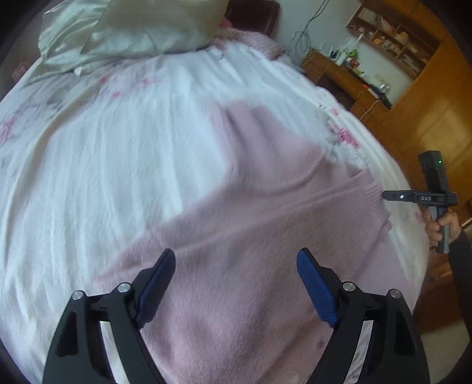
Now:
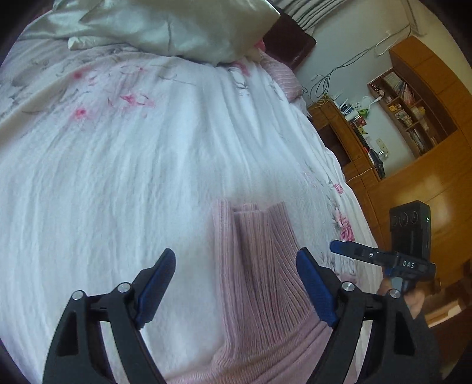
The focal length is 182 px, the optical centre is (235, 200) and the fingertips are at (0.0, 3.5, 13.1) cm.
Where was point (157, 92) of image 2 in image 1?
[160, 73]
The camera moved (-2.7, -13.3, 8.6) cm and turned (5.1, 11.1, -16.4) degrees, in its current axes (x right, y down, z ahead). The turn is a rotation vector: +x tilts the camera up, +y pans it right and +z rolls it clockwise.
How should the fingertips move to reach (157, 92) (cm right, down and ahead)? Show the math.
In image 1: (160, 73)
Lens distortion: too large to triangulate
Depth by eye ≈ 20.3 cm
Right of the camera ≈ -10.7 cm
Down from the camera ≈ -15.0 cm
From the fingertips = (right, down, depth) - fingertips = (-10.7, -15.0, 20.3) - (0.0, 3.5, 13.1) = (-10.7, -18.5, 7.2) cm
Between the fingers? no
